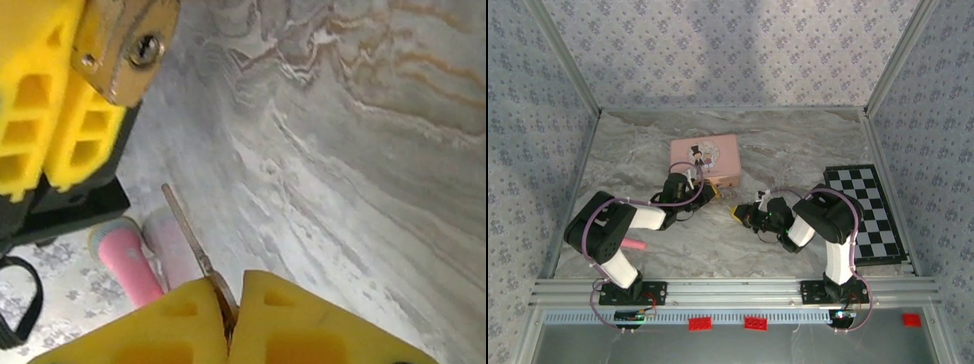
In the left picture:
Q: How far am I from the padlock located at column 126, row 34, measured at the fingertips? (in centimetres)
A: 6.4cm
